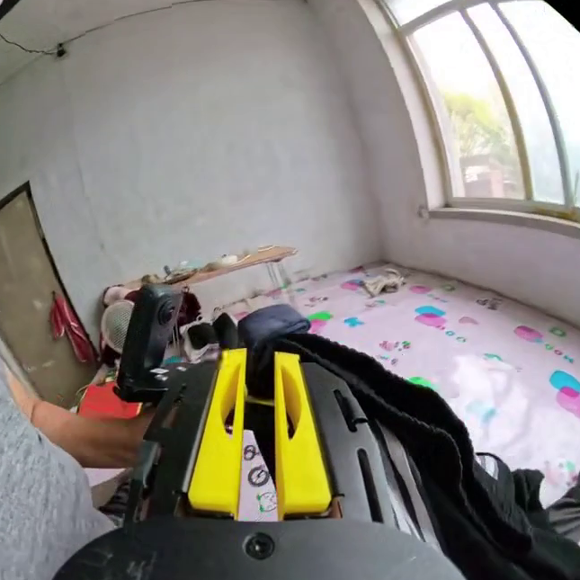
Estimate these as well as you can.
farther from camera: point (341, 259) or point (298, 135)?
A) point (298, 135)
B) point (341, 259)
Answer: B
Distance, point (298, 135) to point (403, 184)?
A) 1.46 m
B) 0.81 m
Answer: B
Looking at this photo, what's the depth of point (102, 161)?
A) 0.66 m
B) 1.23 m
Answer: B
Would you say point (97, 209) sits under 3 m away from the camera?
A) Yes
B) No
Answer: A
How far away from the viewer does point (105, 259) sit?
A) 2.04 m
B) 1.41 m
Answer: B
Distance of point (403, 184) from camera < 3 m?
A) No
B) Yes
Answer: B
